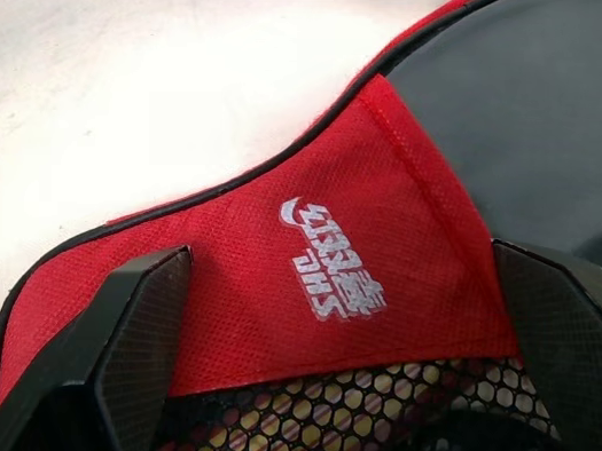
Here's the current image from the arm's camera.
What's the distance to the white logo from the camera position (m)? Reply in plain English. Don't guess: give 'NOT_FOUND' if it isn't shown.
=> Approximately 0.102 meters.
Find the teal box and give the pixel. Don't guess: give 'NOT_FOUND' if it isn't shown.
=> NOT_FOUND
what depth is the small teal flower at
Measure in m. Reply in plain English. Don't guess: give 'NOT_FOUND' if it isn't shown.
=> NOT_FOUND
How far away does the spot at x=335, y=132 sit from the point where this was shot (m)? Reply in plain English.
=> Estimated at 0.120 meters.
Please report the distance between the lens and the spot at x=155, y=408. Measure in m. Reply in plain English.
=> Somewhere near 0.079 meters.
